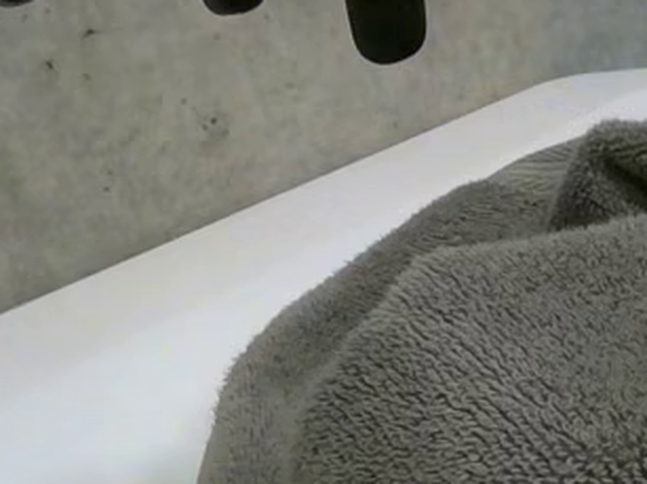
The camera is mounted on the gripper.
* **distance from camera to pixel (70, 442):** 36 centimeters.
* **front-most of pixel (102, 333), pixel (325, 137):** Pixel (102, 333).
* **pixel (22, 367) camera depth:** 47 centimeters.
